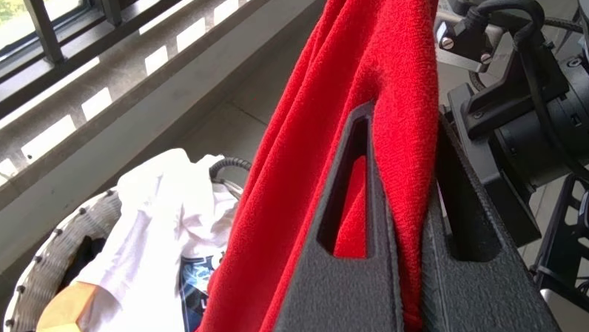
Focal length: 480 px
How far into the scene is point column 261, row 99, counting from the camera? A rough figure will do.

51 in, roughly.

I'd like the distance from the camera to the laundry basket at pixel column 36, row 277. A rough figure will do.

That's 27 in.

Is point column 46, row 207 further back in the scene than point column 196, row 253?

yep

